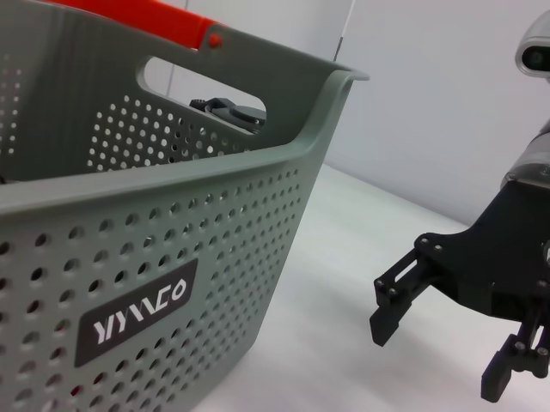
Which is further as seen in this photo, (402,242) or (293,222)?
(402,242)

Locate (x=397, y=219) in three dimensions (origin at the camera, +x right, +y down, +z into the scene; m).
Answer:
(0.176, 0.014, 0.717)

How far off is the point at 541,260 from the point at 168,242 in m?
0.219

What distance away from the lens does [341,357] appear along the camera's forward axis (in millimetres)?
364

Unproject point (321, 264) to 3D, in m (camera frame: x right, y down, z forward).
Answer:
(0.051, 0.054, 0.502)

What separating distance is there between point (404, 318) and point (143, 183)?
13.88 inches

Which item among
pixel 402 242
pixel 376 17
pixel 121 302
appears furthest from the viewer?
pixel 376 17

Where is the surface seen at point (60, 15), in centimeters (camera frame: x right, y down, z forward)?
(-15.3, -14.2, 38.8)

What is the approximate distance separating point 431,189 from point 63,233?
2.532 feet

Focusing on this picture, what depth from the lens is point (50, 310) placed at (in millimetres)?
147

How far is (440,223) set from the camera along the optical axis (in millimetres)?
762

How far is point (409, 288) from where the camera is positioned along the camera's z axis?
0.326 metres

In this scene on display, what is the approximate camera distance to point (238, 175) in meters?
0.203

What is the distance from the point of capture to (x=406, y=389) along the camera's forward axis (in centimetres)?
35.2

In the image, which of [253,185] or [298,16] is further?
[298,16]

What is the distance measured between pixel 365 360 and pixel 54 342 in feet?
0.853

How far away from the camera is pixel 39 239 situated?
133mm

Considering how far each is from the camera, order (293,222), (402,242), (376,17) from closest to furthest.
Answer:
(293,222) → (402,242) → (376,17)

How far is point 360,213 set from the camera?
2.276 ft

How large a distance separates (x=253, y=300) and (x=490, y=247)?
14.5 centimetres

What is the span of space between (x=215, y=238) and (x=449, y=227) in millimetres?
611

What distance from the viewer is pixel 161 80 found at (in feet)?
1.830

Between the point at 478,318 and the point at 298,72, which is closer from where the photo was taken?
the point at 298,72
